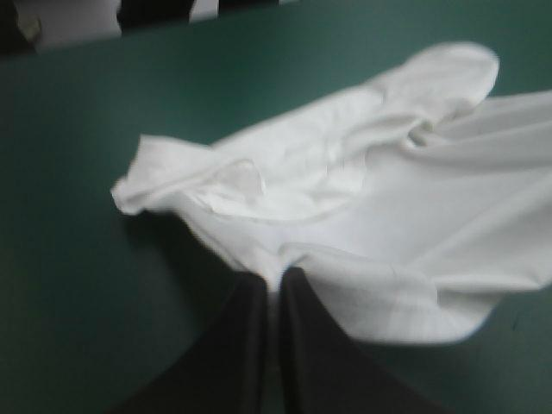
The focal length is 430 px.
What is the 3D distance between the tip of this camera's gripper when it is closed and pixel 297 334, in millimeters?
38

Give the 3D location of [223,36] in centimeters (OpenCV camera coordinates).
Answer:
(-6.8, -21.0, 60.2)

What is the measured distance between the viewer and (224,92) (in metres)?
0.550

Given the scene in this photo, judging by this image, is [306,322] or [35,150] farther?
[35,150]

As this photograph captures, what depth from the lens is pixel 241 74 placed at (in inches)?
22.37

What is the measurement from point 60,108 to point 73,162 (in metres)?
0.083

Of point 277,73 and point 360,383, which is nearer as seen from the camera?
point 360,383

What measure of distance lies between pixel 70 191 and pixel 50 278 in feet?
0.322

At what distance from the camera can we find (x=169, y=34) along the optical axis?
1.962 feet

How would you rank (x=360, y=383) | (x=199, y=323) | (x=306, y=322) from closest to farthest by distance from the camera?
(x=360, y=383) < (x=306, y=322) < (x=199, y=323)

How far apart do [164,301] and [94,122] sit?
24.2 cm

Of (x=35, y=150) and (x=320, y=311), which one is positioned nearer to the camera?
(x=320, y=311)

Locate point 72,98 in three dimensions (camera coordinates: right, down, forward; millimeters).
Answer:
(-247, -108, 532)

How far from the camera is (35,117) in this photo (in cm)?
51.4

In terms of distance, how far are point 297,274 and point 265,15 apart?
0.588m

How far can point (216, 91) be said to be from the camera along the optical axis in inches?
21.67

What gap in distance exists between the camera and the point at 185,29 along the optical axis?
0.604 meters

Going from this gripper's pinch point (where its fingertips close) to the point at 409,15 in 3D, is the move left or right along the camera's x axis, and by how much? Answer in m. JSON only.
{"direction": "right", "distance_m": 0.208}

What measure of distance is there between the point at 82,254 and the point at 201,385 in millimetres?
415

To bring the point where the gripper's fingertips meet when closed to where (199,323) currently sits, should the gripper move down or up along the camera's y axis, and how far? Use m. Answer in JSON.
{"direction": "down", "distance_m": 0.097}

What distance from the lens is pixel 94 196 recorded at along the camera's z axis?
46.9 cm

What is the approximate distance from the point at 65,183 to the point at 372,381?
47.7 cm

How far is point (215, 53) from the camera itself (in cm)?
58.6

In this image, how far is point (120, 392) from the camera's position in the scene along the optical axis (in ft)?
1.204

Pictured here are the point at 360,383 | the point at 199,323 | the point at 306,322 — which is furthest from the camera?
the point at 199,323

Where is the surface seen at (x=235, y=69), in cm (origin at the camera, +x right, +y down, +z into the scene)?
(-5.0, -15.6, 57.3)

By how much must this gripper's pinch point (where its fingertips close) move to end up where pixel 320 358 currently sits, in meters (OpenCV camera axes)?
(0.007, -0.002, -0.046)
